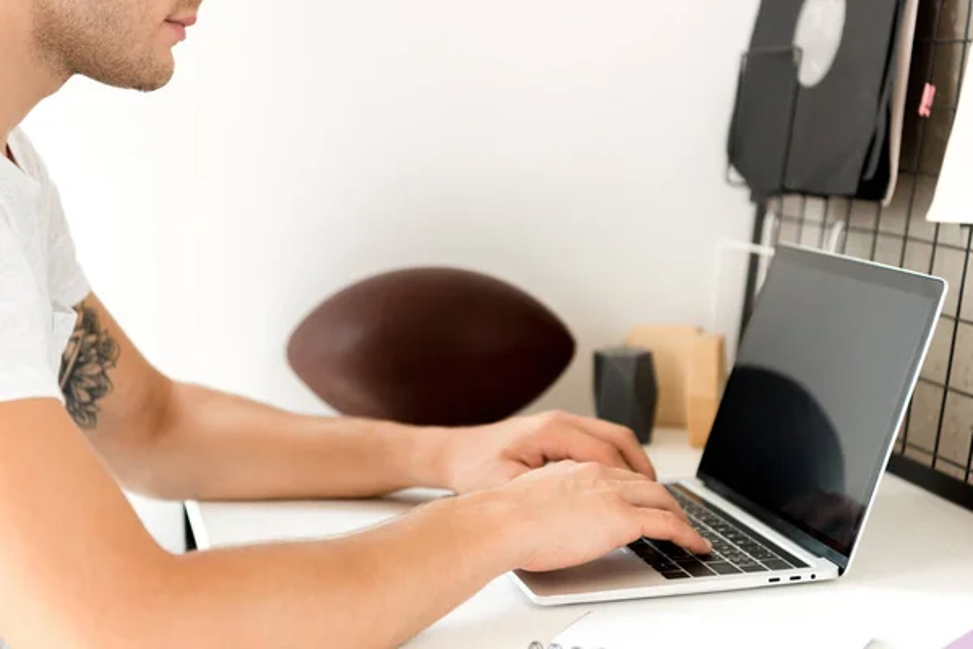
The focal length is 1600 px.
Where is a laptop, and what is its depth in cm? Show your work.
Position in the image: (787, 435)
Endpoints: (667, 594), (913, 273)
Size in the image = sqrt((913 - 667)^2 + (594 - 273)^2) = 404 px
Real size: about 29.5 cm
Depth = focal length * real size / size in the image = 1600 * 29.5 / 404 = 116.8 cm
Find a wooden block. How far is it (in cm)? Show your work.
Position in the image: (704, 386)
Endpoints: (696, 446), (711, 335)
Size in the image = sqrt((711 - 696)^2 + (446 - 335)^2) = 112 px
Real size: about 10.2 cm
Depth = focal length * real size / size in the image = 1600 * 10.2 / 112 = 145.7 cm
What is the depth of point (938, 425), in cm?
131.3
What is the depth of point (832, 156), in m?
1.351
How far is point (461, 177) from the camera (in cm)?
151.3
